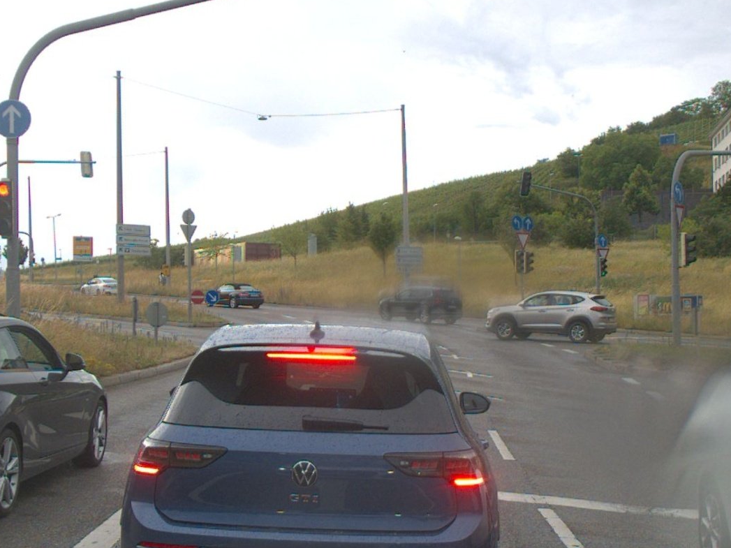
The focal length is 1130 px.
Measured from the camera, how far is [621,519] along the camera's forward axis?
8.96 metres

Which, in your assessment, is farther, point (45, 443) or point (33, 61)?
point (33, 61)

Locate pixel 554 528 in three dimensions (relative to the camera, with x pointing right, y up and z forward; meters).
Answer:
(1.42, -1.82, 8.48)

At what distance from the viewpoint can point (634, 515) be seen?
9118 millimetres

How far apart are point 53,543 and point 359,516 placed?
11.0 feet

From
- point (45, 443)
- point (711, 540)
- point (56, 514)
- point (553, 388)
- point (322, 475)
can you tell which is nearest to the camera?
point (322, 475)

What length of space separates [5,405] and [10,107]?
10714 mm

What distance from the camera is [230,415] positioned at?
483 centimetres

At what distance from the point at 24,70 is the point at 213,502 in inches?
569

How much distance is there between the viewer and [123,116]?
5832cm

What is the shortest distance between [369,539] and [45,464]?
199 inches

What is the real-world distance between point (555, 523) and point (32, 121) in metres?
12.1

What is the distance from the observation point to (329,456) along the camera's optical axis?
4.64 m

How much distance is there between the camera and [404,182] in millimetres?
68234

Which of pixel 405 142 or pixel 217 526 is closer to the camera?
pixel 217 526

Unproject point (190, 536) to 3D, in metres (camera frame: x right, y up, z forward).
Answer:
(-0.72, -1.03, 4.60)

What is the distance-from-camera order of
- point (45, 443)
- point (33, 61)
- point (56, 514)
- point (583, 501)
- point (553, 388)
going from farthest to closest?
point (553, 388), point (33, 61), point (583, 501), point (45, 443), point (56, 514)

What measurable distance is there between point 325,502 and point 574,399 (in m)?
16.2

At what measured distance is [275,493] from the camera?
4.64m

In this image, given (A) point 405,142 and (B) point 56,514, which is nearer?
(B) point 56,514

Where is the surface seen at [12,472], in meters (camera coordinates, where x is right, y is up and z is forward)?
(-2.59, -1.39, 8.16)

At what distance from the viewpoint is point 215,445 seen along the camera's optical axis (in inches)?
185

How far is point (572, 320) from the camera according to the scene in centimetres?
3803
